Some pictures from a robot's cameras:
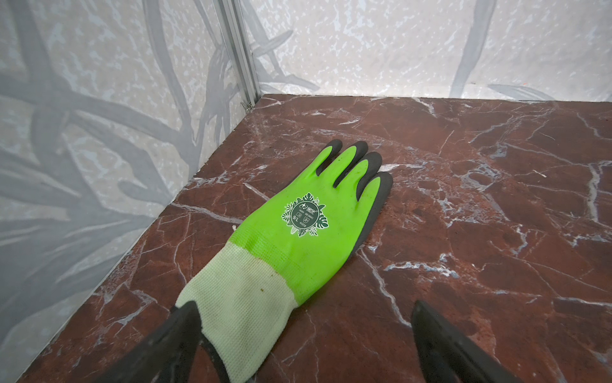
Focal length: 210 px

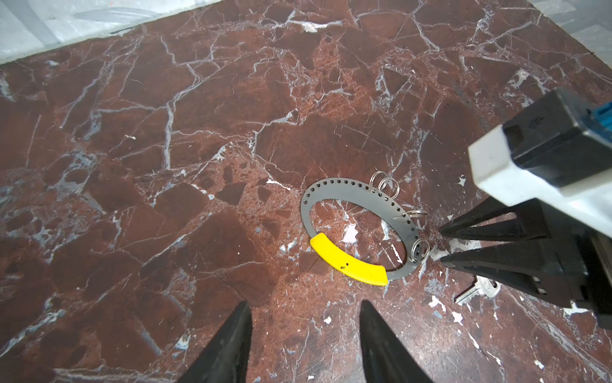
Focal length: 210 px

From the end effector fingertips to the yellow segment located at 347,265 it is 124 mm.
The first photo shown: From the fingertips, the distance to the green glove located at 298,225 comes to 110 mm.
